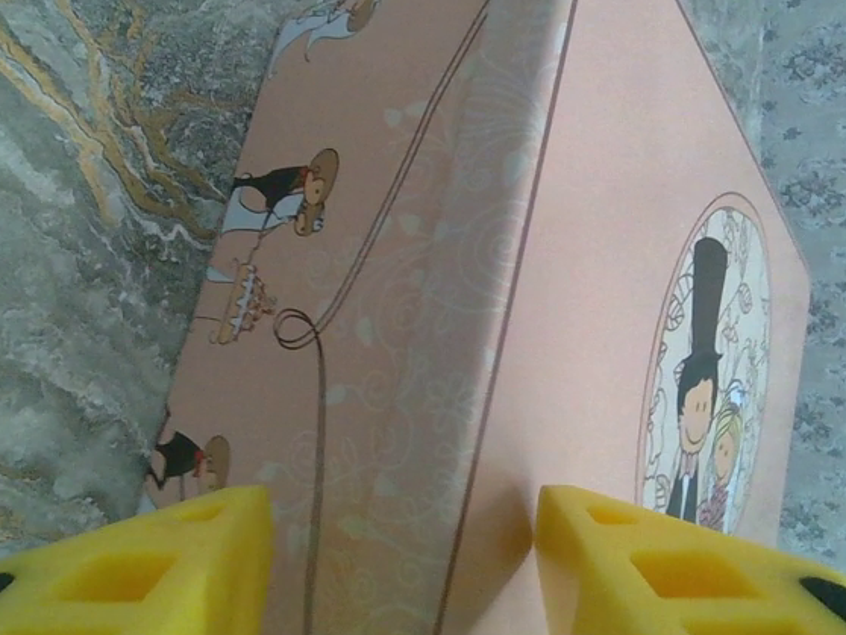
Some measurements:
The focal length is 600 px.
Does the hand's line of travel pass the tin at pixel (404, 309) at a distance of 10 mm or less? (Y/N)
N

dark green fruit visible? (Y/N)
N

